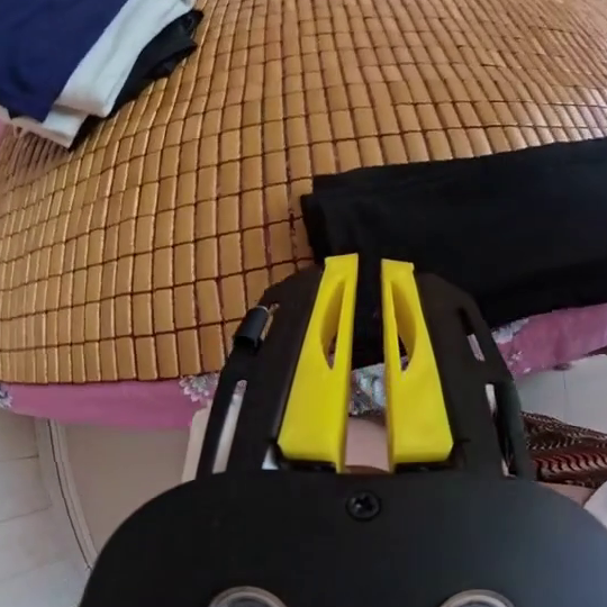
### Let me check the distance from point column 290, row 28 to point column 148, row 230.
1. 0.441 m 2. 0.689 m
1

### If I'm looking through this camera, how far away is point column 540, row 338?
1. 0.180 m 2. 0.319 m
2

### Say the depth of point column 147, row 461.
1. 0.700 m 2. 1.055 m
2

